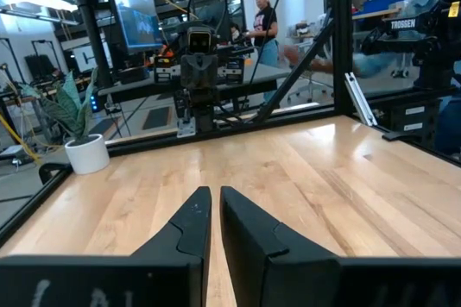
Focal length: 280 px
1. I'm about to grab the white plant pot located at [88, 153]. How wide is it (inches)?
3.8 in.
